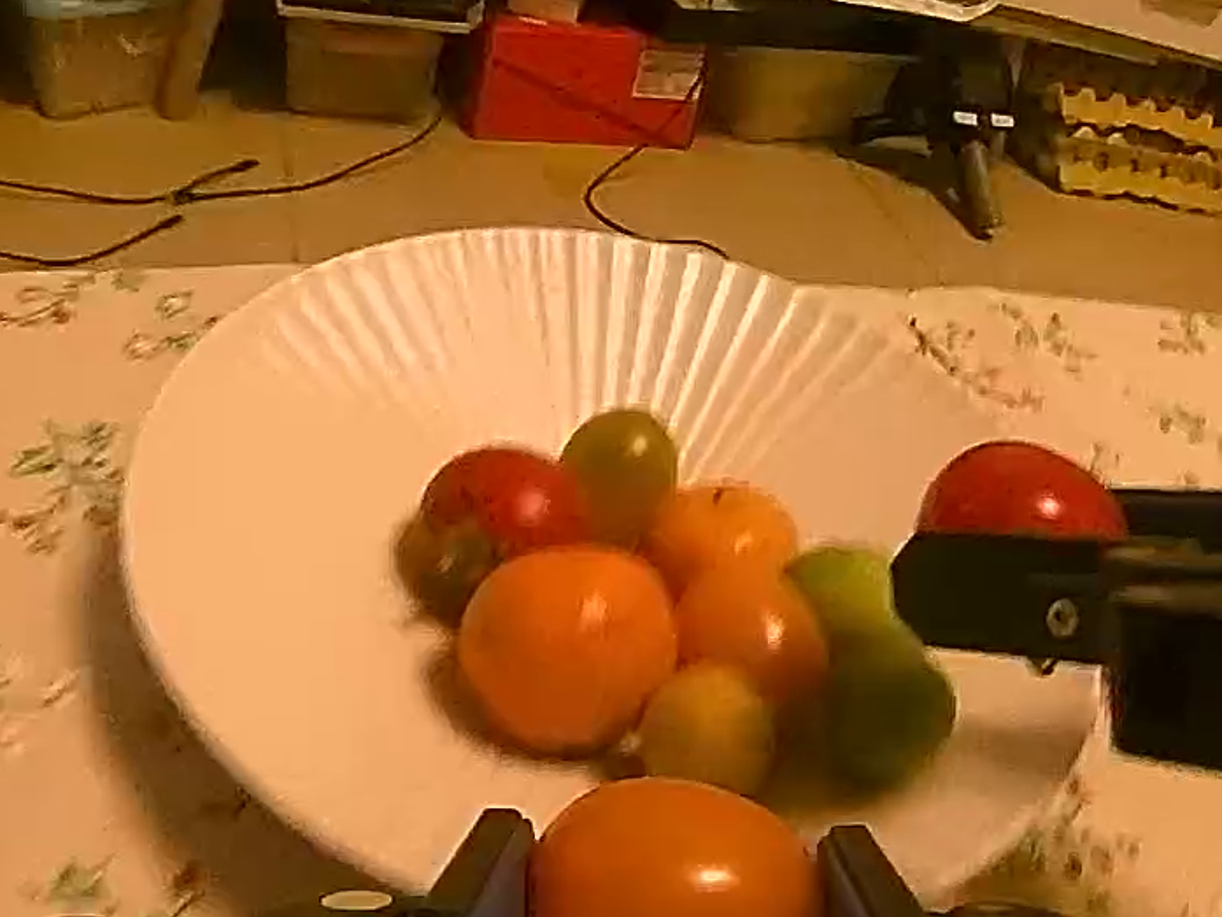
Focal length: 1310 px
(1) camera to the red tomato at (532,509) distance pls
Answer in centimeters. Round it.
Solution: 27
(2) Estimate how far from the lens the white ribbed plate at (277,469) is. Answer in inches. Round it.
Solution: 11
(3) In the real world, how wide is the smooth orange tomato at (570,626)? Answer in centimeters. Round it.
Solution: 4
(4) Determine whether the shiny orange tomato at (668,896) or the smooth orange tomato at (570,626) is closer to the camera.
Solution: shiny orange tomato
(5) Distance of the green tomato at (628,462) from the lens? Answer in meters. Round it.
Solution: 0.30
